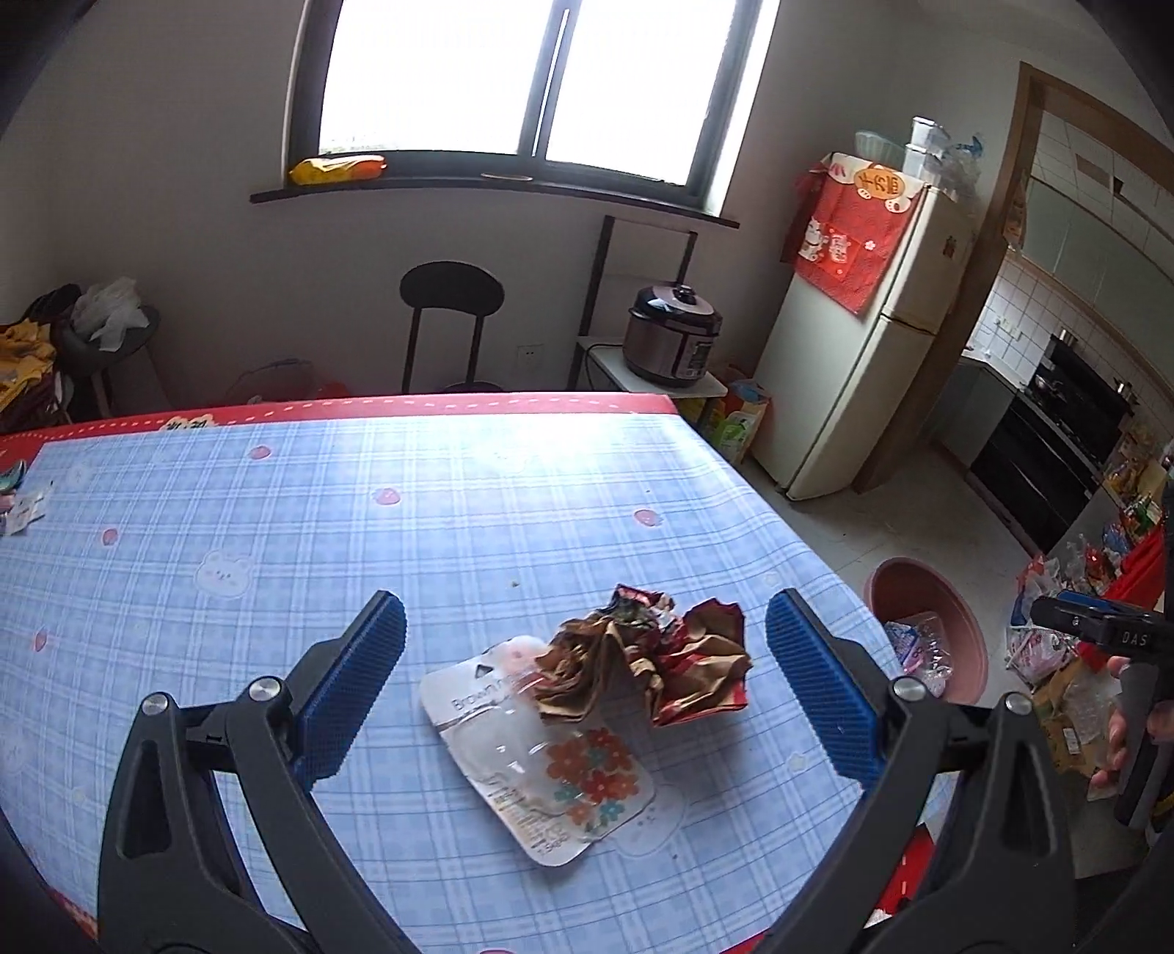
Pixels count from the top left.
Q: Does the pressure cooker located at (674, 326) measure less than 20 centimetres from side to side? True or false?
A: false
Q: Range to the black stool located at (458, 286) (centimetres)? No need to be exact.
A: It's roughly 91 centimetres from the lens.
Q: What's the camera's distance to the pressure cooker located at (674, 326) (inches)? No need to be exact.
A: Looks like 47 inches.
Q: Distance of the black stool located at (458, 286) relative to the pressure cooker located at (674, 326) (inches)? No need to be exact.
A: Roughly 24 inches in a straight line.
